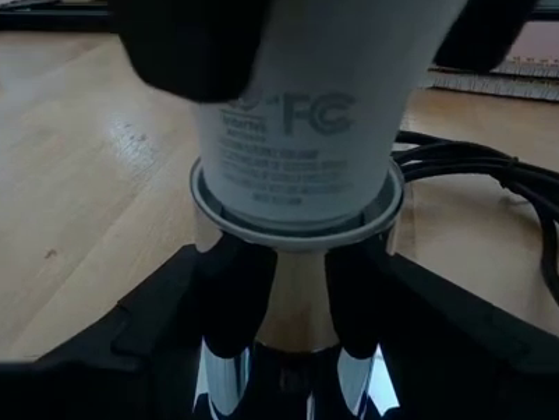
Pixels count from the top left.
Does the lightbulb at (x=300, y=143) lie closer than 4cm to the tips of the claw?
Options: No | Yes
No
